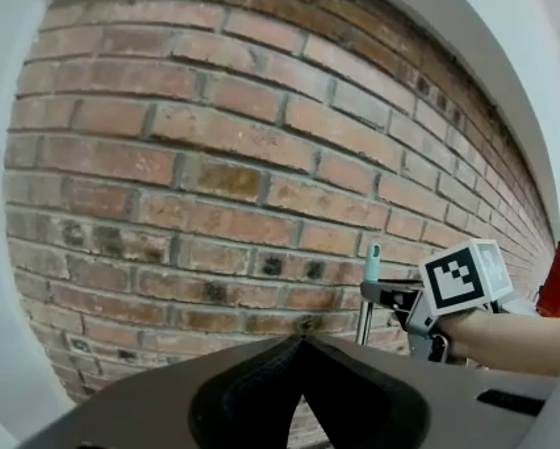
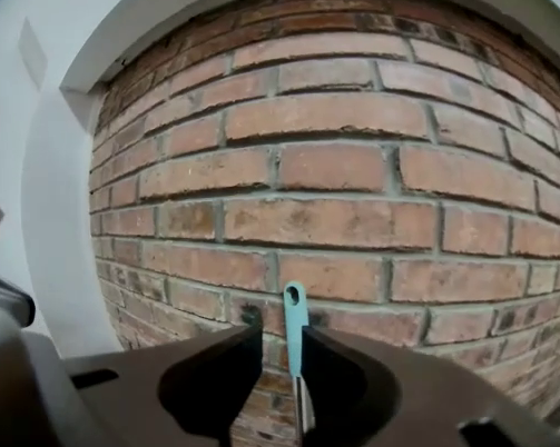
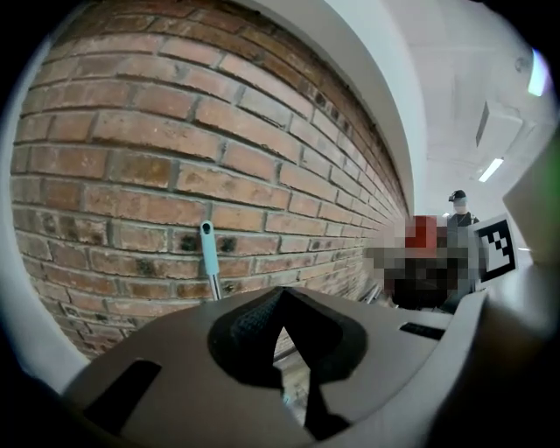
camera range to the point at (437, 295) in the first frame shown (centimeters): 16.0
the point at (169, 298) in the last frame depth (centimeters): 21.4
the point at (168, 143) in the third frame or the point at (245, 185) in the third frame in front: point at (168, 143) in the third frame
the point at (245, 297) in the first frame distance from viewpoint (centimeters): 31.7
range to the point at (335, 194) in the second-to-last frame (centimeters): 16.1
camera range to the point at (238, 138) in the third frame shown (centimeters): 21.2
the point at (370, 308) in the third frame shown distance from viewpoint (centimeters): 6.3
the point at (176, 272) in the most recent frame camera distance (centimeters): 21.4
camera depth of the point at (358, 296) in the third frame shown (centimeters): 121.7
